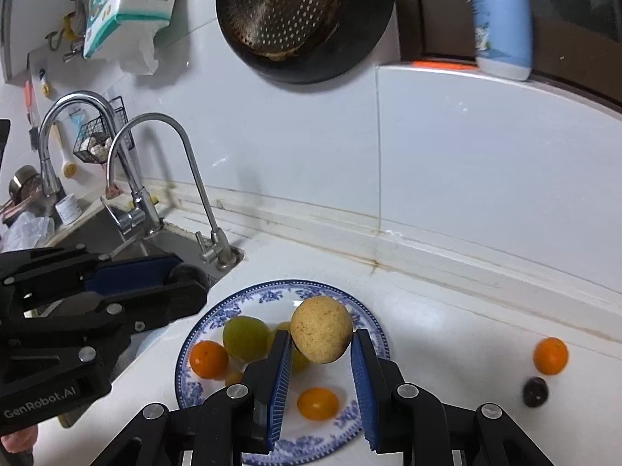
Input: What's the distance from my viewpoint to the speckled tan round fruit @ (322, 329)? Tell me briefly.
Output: The speckled tan round fruit @ (322, 329) lies at roughly 0.113 meters from the camera.
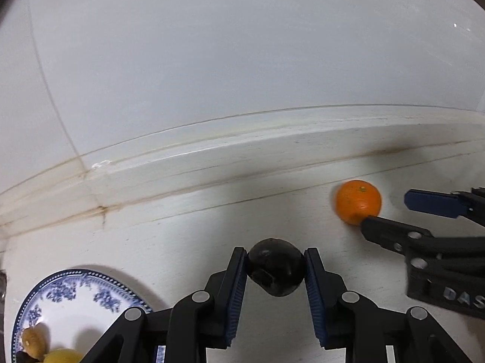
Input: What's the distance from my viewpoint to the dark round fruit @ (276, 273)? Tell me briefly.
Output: The dark round fruit @ (276, 273) lies at roughly 0.105 meters from the camera.
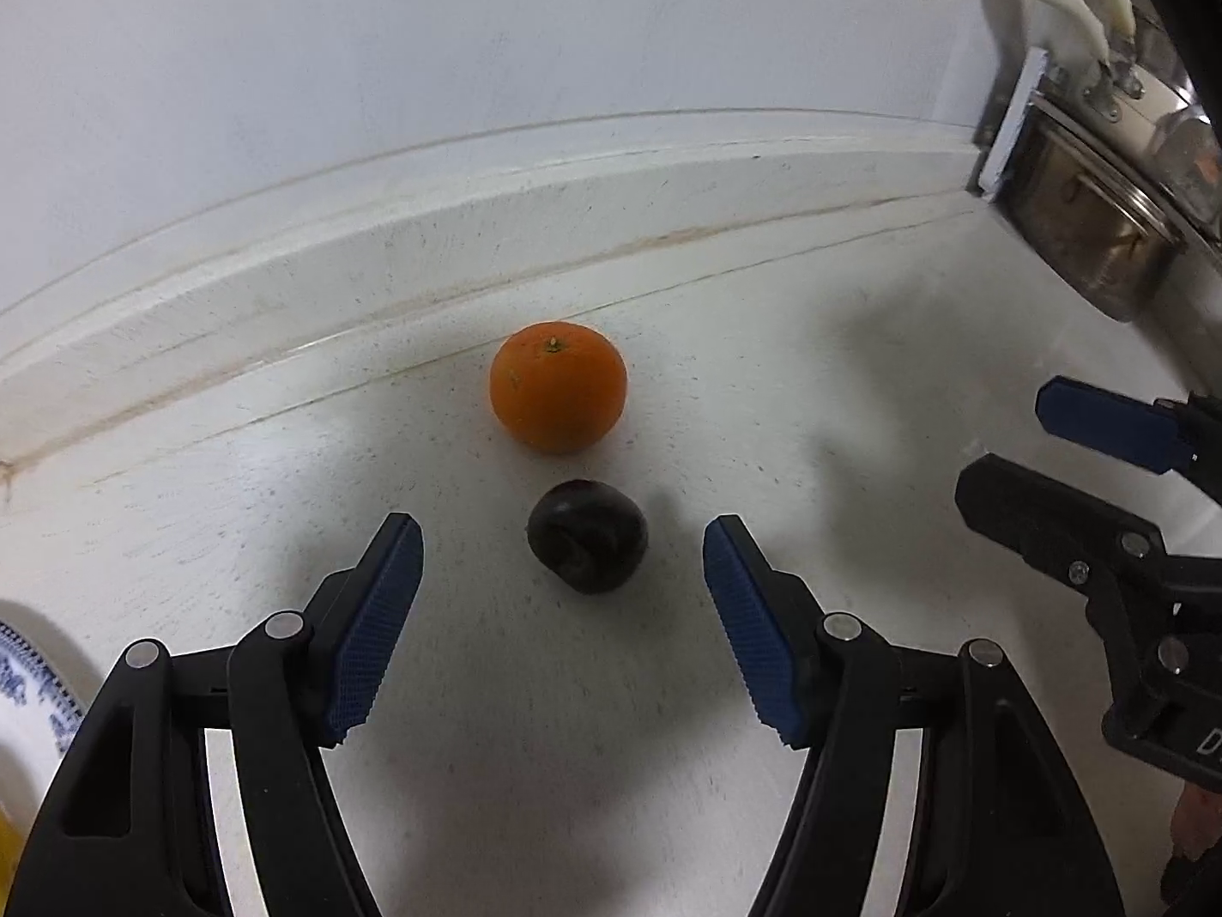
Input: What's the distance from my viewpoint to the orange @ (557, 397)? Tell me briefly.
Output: The orange @ (557, 397) lies at roughly 0.148 meters from the camera.
